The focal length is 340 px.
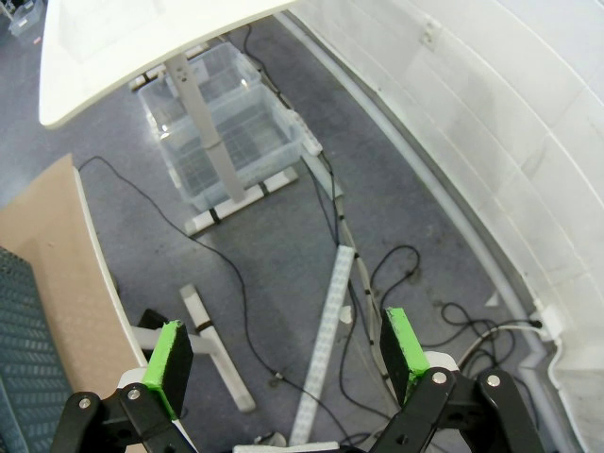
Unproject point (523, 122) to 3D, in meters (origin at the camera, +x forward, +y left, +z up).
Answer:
(0.776, -0.614, 0.311)

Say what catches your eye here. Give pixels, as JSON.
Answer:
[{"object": "floor cables", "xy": [377, 284]}]

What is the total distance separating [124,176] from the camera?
1.468 m

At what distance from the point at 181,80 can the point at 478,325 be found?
4.105 feet

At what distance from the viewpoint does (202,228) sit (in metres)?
1.332

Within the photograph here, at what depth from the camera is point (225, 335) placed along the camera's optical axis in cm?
120.8

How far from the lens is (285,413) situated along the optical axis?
1.099m

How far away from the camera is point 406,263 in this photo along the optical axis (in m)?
1.250

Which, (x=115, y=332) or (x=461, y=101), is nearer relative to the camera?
(x=115, y=332)

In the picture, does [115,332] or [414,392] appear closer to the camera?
[414,392]

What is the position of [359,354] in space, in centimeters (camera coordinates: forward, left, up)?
(115.5, -20.5, -42.2)

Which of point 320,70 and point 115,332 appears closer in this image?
point 115,332

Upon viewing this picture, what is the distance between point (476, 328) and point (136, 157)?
1.660m

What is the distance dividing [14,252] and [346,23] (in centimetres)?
147.7

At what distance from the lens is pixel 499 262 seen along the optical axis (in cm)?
118.5

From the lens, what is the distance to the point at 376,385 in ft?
3.654

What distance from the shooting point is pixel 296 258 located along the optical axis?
128.9 cm

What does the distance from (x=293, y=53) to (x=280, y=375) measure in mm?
1544
